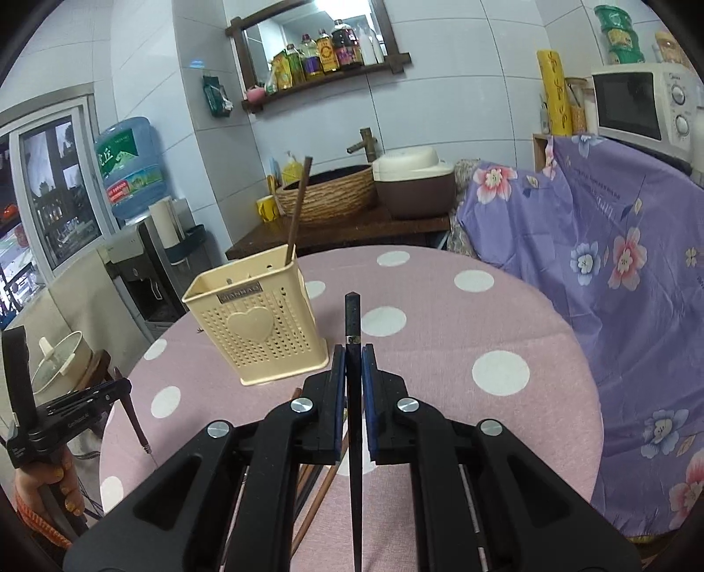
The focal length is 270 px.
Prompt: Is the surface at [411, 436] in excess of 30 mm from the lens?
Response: Yes.

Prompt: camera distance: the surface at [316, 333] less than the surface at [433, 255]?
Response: Yes.

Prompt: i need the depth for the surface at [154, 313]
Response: 933 mm.

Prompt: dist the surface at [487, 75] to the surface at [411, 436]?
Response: 1259 mm.

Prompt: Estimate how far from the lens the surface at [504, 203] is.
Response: 612 mm.

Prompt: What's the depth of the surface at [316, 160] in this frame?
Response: 1127 mm.

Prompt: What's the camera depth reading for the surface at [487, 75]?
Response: 760 mm.

